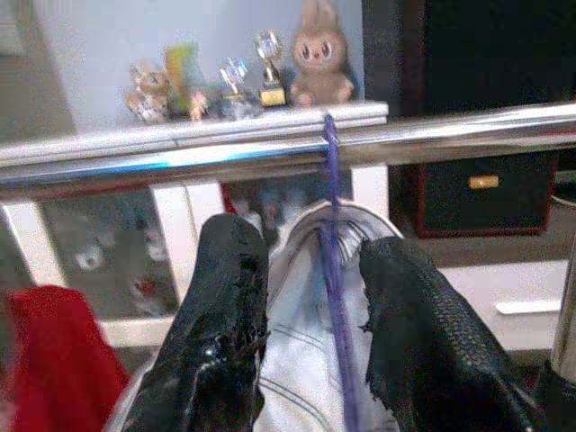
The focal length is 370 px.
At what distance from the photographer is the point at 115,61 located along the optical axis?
35.24 inches

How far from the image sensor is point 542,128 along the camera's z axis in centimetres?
18.1

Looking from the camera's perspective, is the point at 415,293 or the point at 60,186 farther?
the point at 60,186

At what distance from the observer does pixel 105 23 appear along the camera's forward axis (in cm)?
86.6

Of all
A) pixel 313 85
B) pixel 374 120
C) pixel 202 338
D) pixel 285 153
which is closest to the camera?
pixel 202 338

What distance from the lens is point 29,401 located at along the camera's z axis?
24.4cm

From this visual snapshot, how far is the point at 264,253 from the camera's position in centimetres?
8.2

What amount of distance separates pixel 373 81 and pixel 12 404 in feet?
2.75

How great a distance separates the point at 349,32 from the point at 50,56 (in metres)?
0.74

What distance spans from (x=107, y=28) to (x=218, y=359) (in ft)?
3.38

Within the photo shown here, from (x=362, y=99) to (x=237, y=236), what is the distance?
0.85 meters

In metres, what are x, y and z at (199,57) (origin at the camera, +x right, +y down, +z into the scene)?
(-0.220, -0.379, 0.884)

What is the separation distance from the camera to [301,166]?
18.5 centimetres

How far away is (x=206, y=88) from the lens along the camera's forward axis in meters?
0.91

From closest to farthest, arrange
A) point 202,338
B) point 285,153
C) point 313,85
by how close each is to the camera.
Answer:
point 202,338
point 285,153
point 313,85

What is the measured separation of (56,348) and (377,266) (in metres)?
0.29

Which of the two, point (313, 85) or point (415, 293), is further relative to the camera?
point (313, 85)

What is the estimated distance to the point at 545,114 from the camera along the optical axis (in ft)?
0.59

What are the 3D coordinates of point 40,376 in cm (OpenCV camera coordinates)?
(-17.9, 11.8, 25.8)

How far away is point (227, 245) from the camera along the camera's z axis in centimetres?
7.9

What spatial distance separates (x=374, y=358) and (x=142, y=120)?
0.95m

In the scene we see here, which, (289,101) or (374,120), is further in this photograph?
(289,101)

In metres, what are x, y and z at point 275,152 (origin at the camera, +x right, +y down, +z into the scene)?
(-0.007, -0.030, 0.182)
